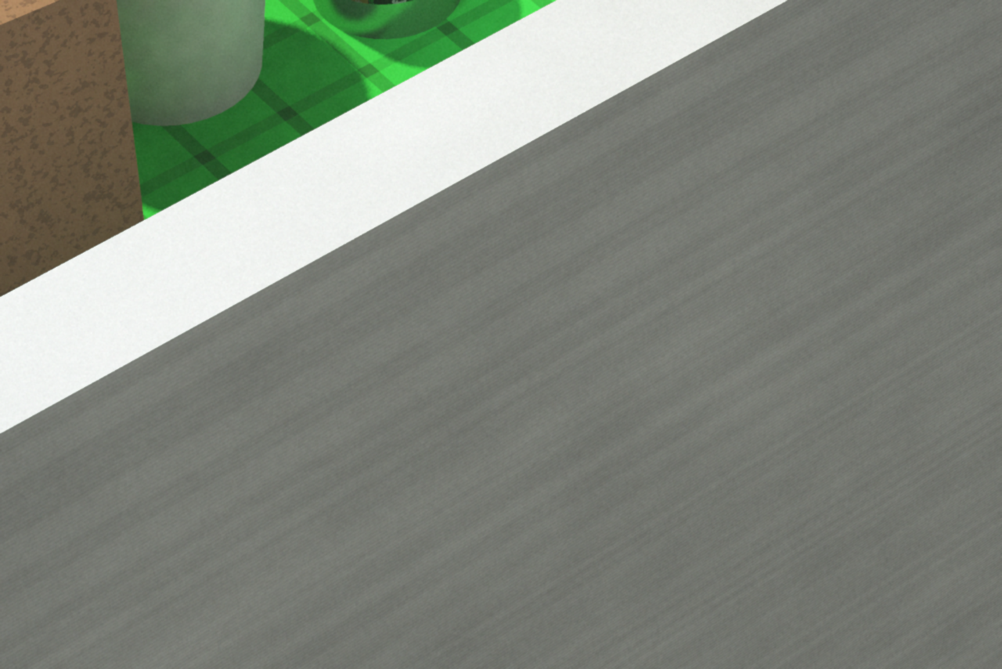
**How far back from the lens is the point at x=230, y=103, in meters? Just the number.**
1.25

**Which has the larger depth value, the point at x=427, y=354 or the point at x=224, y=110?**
point at x=224, y=110

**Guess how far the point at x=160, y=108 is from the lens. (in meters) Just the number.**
1.24

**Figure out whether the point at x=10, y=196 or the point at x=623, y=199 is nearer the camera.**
point at x=623, y=199

